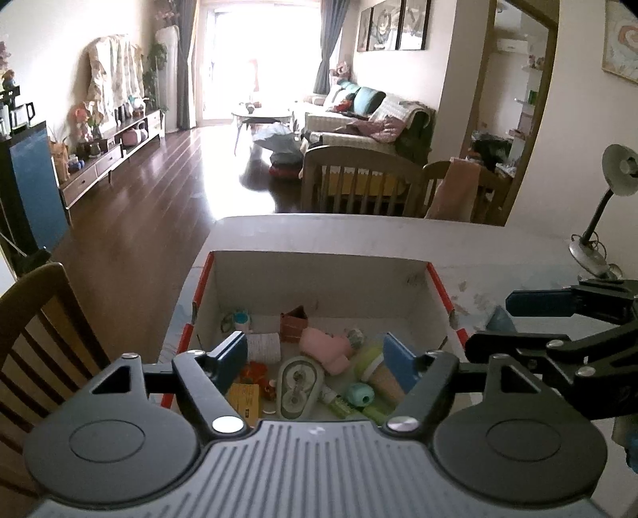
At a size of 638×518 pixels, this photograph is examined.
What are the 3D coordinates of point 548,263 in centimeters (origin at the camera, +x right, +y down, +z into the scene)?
(60.9, -0.4, 60.9)

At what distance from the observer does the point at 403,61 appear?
2.257 metres

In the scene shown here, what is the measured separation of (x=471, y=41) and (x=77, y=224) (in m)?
3.341

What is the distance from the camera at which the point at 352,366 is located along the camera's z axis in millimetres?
351

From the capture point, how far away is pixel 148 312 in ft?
4.410

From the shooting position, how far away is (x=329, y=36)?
361.3 cm

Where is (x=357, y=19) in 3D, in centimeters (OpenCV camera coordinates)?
(63.2, -380.5, 340.8)

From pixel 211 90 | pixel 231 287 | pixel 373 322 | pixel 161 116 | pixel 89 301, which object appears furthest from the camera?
pixel 211 90

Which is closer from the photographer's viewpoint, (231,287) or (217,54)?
(231,287)

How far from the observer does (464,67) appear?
162.8 centimetres

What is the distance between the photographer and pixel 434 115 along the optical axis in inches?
74.77

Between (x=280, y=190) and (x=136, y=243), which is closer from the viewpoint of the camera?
(x=136, y=243)

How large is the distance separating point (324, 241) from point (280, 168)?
2159 millimetres

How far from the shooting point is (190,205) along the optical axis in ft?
7.255

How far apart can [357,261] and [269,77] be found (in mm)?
4720

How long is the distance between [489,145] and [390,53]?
1633mm

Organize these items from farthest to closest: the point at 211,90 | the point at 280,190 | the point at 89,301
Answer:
the point at 211,90
the point at 280,190
the point at 89,301

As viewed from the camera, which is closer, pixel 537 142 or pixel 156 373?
pixel 156 373

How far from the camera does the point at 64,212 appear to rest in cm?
164.8

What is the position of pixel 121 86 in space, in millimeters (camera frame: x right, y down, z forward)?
(-2240, -2061, 2421)

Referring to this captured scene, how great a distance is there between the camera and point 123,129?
249.1 centimetres

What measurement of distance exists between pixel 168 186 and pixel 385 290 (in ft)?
8.684

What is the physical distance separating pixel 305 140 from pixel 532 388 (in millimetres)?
2606
